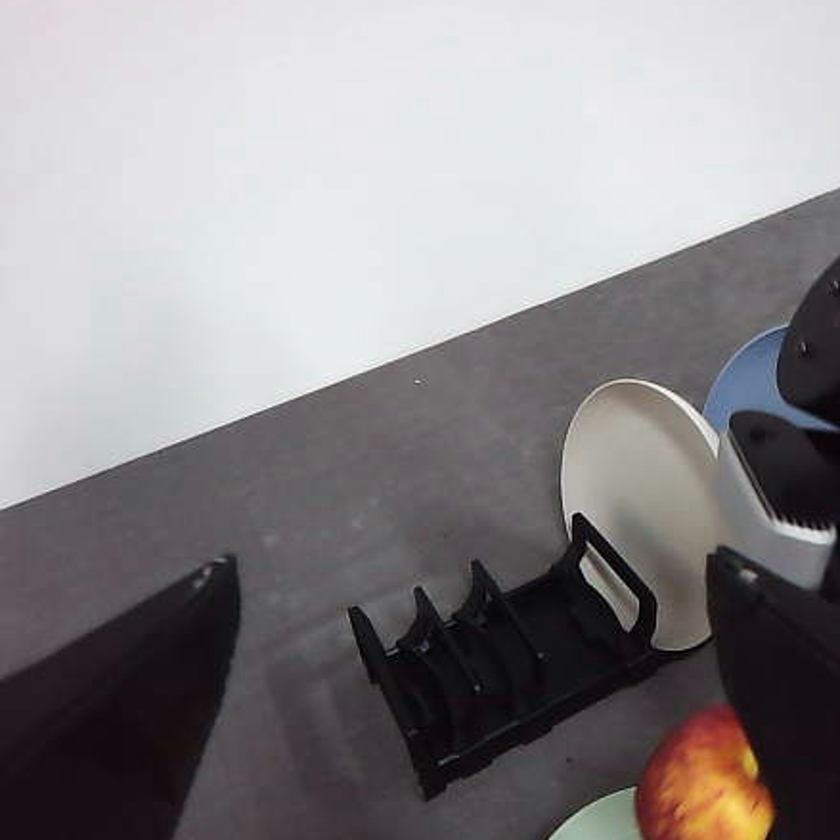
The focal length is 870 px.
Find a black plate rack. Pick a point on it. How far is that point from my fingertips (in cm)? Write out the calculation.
Where the fingertips would meet: at (473, 580), depth ≈ 13.3 cm
Black plate rack: at (479, 682), depth ≈ 63.9 cm
Ahead = object depth − fingertip depth = 63.9 − 13.3 = 50.6 cm
Right of the fingertips ≈ 0.4 cm
Down from the fingertips ≈ 17.7 cm
Distance = √(ahead² + right² + down²) = √(50.6² + 0.4² + 17.7²) = 53.6 cm
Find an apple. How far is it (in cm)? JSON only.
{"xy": [703, 804], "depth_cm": 36.8}
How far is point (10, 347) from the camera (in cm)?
81.8
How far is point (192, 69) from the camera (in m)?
0.75
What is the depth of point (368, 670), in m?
0.69
